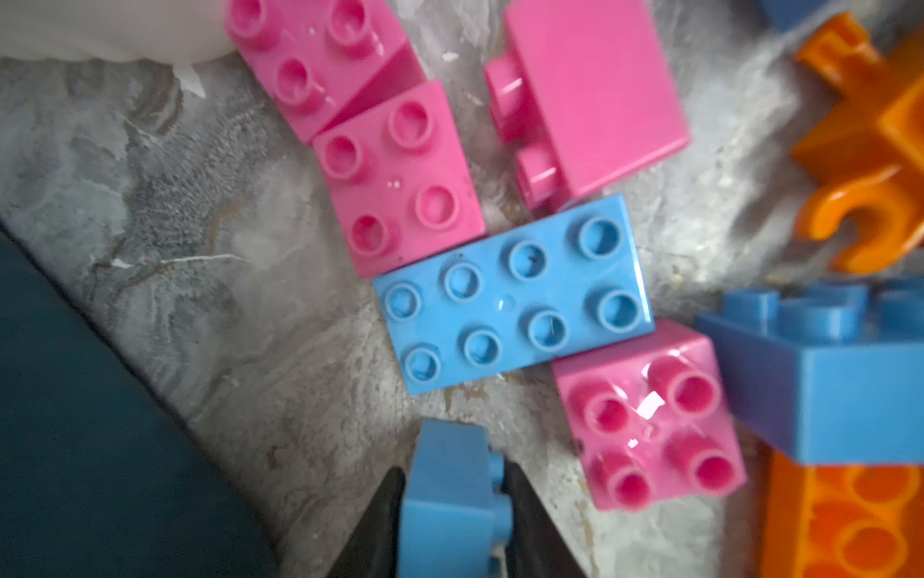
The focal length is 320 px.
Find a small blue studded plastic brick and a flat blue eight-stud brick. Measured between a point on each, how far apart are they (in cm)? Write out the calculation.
Small blue studded plastic brick: at (450, 520), depth: about 6.7 cm
Flat blue eight-stud brick: at (513, 295), depth: about 8.1 cm
Difference across the image: about 4.7 cm
Depth difference = 8.1 - 6.7 = 1.4 cm
Straight-line distance = sqrt(difference across the image^2 + depth difference^2) = sqrt(4.7^2 + 1.4^2) = 4.9 cm
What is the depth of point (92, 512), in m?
0.076
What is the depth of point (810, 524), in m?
0.079
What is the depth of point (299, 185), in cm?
9.5
